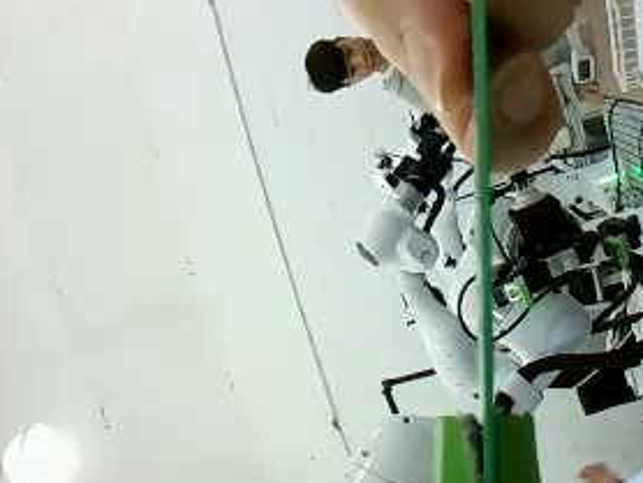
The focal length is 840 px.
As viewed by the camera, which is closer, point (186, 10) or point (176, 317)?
point (186, 10)

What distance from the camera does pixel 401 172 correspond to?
1.712 m

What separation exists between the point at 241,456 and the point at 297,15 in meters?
2.919

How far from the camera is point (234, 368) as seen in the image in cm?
538.2

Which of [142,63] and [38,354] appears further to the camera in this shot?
[38,354]

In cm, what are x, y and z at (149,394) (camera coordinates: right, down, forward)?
(-116.4, 100.5, 541.3)

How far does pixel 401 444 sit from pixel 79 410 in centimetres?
494.7

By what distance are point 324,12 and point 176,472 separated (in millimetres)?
3197

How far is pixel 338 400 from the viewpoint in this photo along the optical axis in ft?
17.878

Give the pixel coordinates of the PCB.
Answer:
(484,223)

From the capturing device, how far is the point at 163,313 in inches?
207.95

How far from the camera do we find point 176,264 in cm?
519.7

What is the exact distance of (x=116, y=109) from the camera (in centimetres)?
494.6

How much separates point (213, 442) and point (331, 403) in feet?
2.813

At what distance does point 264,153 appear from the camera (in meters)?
5.006

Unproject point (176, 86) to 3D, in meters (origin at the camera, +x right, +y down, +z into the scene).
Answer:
(-0.886, -0.923, 4.914)

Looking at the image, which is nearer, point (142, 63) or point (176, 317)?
point (142, 63)

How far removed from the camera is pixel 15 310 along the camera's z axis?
5.256 metres
